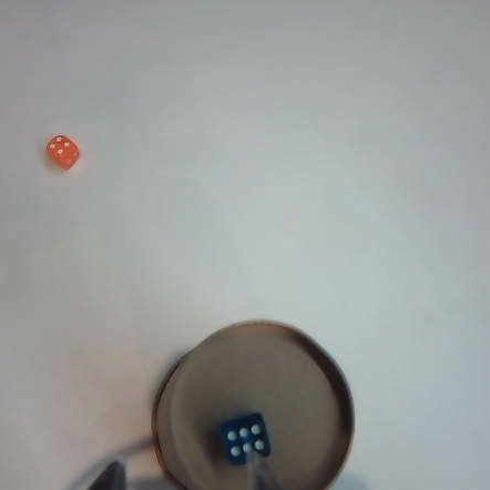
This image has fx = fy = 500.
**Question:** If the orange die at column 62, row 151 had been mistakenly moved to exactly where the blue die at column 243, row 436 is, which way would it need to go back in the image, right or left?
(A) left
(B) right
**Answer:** A

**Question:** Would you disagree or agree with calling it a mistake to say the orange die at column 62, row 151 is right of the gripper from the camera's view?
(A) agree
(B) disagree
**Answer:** A

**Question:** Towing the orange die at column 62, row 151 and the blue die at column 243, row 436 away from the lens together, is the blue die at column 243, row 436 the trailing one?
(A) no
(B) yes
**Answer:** B

